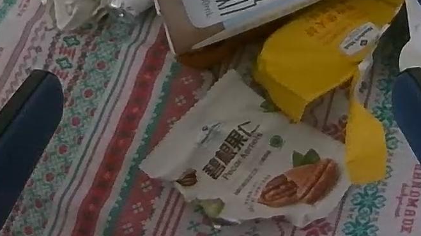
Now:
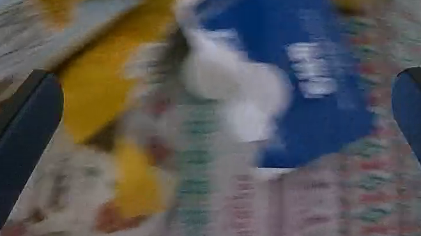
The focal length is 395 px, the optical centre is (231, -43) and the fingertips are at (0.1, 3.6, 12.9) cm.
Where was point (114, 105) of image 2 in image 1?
[337, 74]
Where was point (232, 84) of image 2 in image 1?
out of view
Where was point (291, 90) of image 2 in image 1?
out of view
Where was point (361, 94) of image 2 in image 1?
out of view
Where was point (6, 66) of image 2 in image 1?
[223, 12]
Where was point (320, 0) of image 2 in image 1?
out of view
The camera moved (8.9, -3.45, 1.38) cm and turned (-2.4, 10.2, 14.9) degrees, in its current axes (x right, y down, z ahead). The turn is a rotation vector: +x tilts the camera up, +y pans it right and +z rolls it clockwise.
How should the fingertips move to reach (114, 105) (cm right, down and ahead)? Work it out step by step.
In image 1: (337, 74)
Lens distortion: too large to triangulate
Depth by eye ≈ 18.2 cm
Right of the camera ≈ -5.8 cm
Down from the camera ≈ 7.4 cm
From the fingertips = (right, down, depth) - fingertips = (-5.8, 7.4, 18.2) - (0.1, 3.6, 12.9) = (-5.9, 3.8, 5.3) cm
Between the fingers? no
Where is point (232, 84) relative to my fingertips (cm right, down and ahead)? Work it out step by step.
In image 1: out of view, so can't triangulate
Depth by eye ≈ 19.6 cm
Right of the camera ≈ 0.1 cm
Down from the camera ≈ 6.5 cm
From the fingertips = (right, down, depth) - fingertips = (0.1, 6.5, 19.6) - (0.1, 3.6, 12.9) = (0.0, 2.9, 6.7) cm
Between the fingers? no
